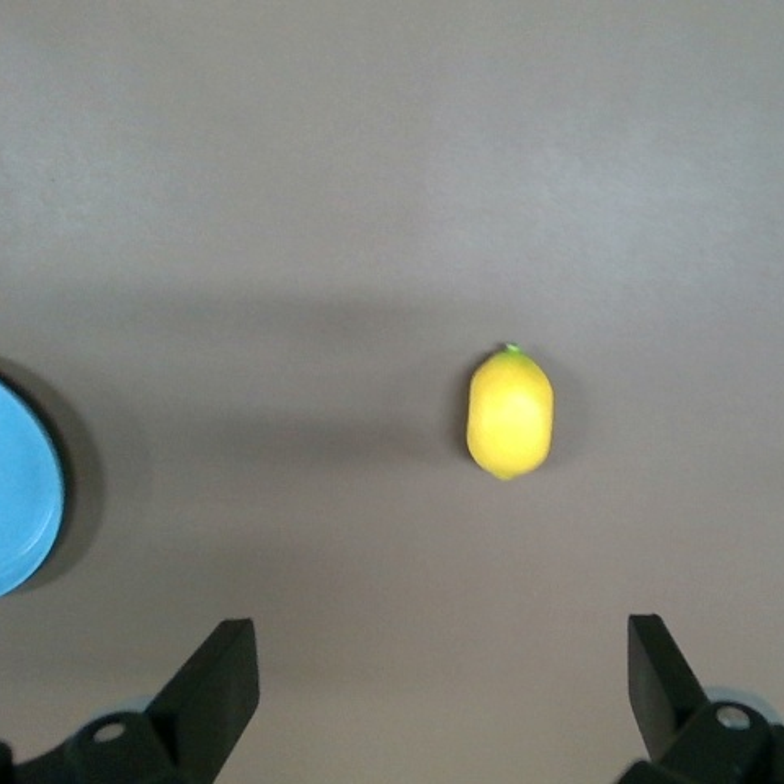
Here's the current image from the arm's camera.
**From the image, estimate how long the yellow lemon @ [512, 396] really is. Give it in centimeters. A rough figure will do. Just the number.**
9

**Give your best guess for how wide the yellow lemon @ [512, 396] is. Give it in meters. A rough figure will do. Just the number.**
0.05

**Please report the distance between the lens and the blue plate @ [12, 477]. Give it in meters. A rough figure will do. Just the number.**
0.46

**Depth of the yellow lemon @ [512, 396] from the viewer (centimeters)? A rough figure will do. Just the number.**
41

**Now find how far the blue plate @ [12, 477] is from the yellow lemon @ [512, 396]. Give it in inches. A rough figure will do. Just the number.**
15

